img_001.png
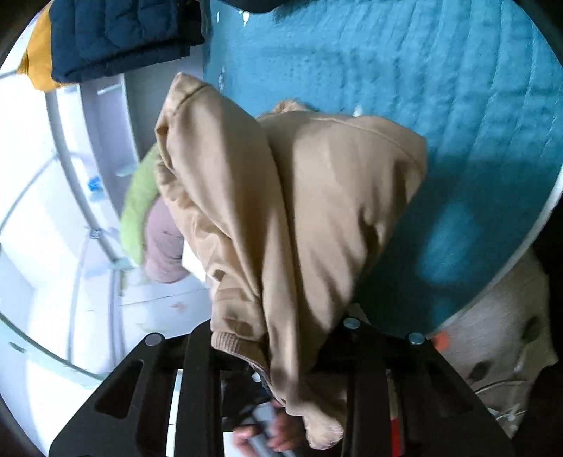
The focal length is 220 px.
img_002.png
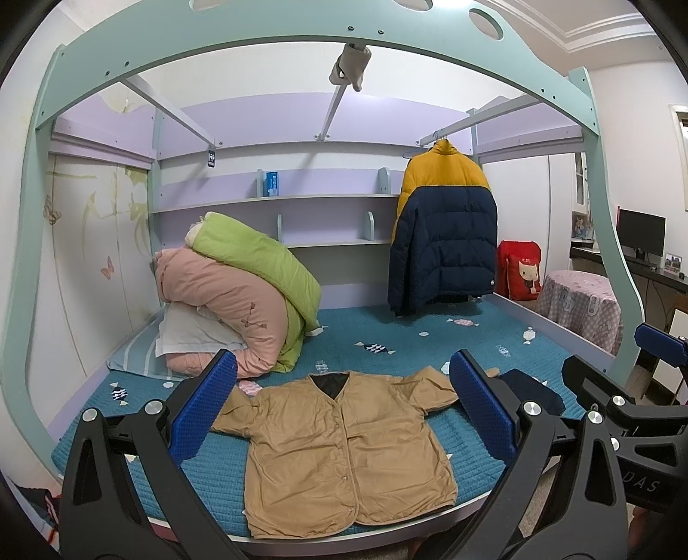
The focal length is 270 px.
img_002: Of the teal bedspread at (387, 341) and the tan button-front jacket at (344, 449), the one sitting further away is the teal bedspread.
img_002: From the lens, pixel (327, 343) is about 115 centimetres away.
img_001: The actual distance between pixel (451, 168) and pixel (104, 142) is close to 132 centimetres.
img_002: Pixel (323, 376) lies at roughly 87 centimetres from the camera.
